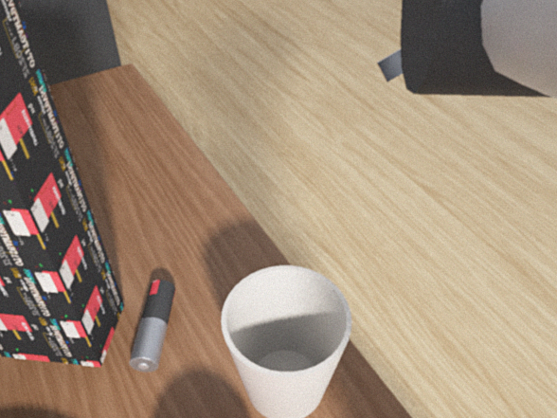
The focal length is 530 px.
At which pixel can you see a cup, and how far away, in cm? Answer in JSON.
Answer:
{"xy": [286, 337], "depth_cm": 39.6}

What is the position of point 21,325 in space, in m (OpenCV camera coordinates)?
(-0.177, 0.080, 0.368)

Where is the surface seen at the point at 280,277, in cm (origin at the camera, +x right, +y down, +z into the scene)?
(0.2, 4.6, 35.9)

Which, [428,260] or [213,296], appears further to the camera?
[428,260]

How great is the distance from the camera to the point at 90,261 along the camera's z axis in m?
0.364

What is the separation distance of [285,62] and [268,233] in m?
0.826

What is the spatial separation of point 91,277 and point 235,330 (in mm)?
108

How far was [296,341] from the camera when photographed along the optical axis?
1.301 feet

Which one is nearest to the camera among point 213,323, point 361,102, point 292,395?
point 292,395

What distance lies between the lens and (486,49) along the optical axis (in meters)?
0.249

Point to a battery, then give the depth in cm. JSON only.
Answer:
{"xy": [152, 327], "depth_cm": 40.0}

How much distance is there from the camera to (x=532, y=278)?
1.215m

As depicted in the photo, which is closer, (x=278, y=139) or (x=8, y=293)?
(x=8, y=293)

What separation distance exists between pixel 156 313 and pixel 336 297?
0.148 meters

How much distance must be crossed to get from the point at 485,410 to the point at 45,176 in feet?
3.131

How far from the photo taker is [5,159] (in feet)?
0.845

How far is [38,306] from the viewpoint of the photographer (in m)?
0.348

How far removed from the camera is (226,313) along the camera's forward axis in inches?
13.00

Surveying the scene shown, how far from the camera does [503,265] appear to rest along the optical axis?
1240mm
